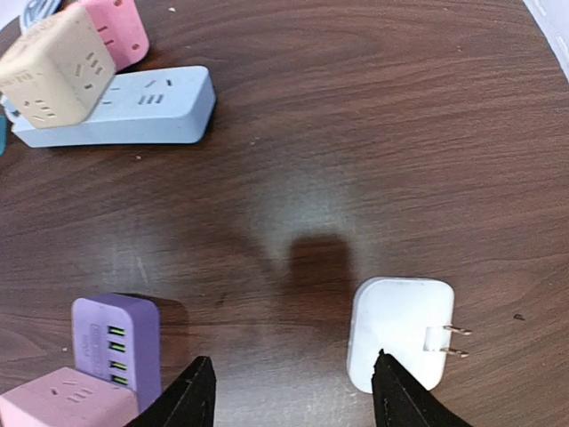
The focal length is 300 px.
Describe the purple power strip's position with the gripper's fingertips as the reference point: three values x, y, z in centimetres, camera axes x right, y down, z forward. -9.9, 1.0, 5.0
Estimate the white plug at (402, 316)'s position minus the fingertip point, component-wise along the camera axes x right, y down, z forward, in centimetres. 5.7, 0.0, 5.1
